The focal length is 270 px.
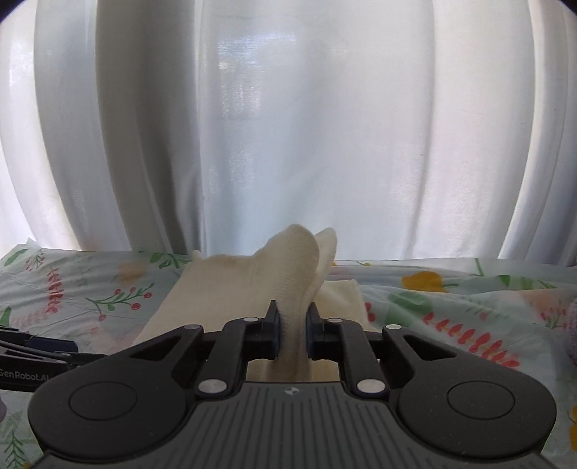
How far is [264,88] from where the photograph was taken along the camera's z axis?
0.990 feet

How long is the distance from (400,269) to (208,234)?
0.31m

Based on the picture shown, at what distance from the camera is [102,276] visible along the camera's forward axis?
351 millimetres

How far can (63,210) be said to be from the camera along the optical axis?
0.41 meters

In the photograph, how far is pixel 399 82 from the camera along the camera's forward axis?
0.28m

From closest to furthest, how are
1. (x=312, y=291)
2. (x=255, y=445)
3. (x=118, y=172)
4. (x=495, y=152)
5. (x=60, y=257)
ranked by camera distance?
1. (x=255, y=445)
2. (x=312, y=291)
3. (x=495, y=152)
4. (x=118, y=172)
5. (x=60, y=257)

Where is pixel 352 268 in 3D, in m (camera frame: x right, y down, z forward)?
(0.089, 0.036, 0.391)

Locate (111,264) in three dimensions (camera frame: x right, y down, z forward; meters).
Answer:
(-0.302, 0.035, 0.377)

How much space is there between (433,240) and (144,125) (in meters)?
0.48

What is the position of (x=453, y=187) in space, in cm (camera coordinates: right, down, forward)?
(23.6, -8.3, 33.9)

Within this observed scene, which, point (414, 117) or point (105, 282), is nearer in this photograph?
point (414, 117)

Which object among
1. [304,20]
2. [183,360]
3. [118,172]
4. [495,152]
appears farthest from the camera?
[118,172]

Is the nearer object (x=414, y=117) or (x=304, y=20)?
(x=304, y=20)

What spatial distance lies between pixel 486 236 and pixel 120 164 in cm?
59.2

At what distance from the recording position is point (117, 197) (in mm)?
361

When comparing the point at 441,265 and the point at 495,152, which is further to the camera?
the point at 441,265

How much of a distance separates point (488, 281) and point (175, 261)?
1.589 feet

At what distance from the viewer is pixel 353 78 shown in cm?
28.4

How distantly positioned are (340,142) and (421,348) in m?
0.31

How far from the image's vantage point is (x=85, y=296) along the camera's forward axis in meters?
0.32

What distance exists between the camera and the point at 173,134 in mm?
337

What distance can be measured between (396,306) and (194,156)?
33.3 centimetres

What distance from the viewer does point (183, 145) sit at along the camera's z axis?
0.35m
